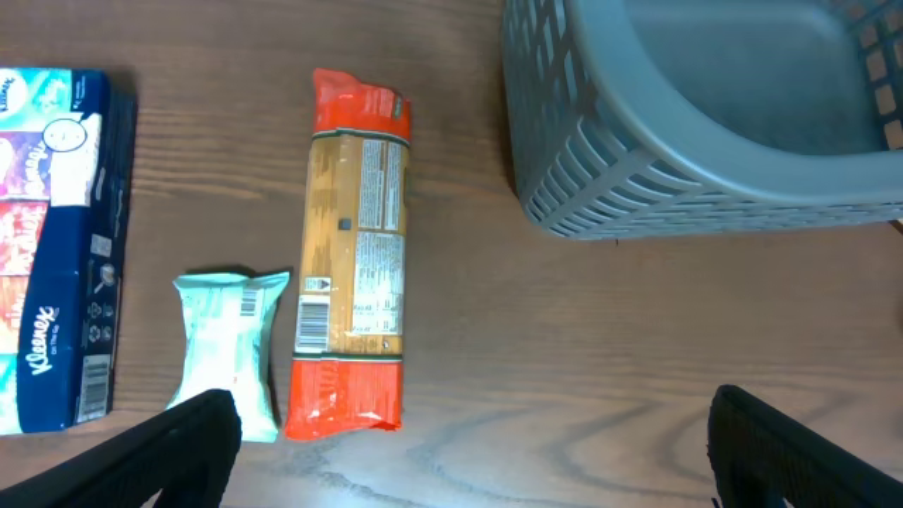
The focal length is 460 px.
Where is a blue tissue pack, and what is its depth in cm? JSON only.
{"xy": [67, 115], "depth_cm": 33.5}
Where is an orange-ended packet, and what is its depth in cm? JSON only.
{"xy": [346, 366], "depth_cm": 34.6}
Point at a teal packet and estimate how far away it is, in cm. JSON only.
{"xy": [230, 301], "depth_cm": 34.4}
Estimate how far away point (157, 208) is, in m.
0.38
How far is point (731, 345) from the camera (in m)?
0.42
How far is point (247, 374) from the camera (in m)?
0.34
